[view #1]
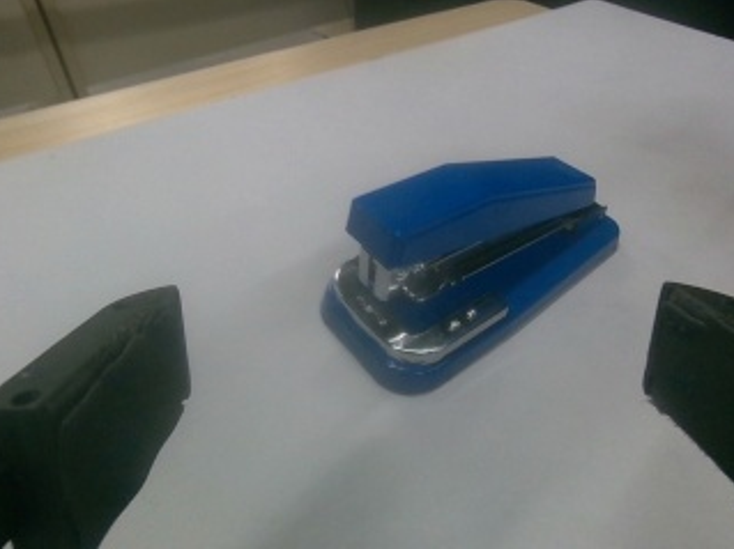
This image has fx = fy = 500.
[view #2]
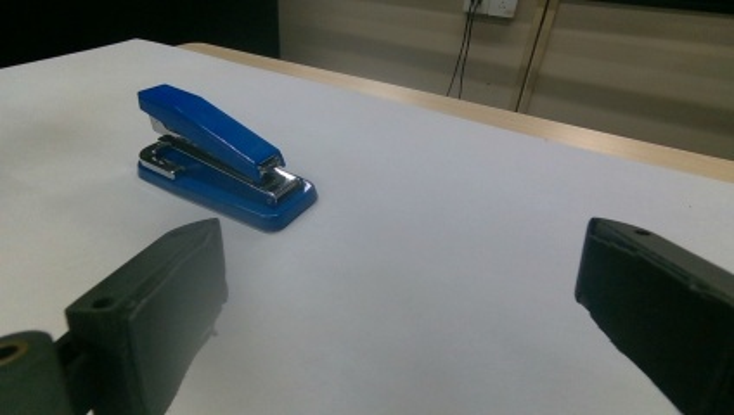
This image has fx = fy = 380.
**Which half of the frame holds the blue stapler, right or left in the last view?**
left

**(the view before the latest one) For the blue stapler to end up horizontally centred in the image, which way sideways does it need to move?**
left

